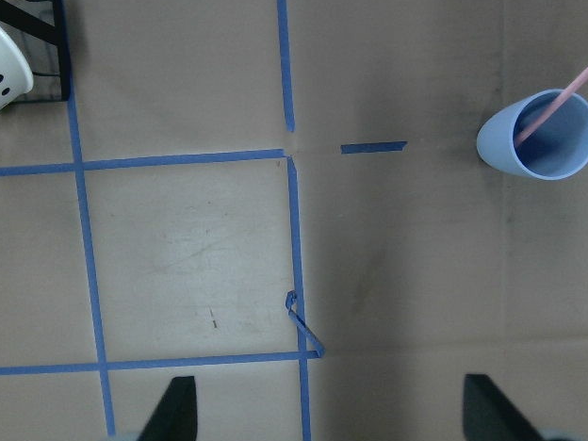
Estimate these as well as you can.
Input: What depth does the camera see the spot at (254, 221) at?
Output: About 19.6 in
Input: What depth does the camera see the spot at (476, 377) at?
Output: About 5.5 in
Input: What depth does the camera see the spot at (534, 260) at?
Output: About 19.6 in
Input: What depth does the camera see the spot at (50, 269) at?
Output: About 20.1 in
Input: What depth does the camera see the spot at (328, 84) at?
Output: About 18.7 in
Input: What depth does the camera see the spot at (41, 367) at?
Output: About 20.8 in
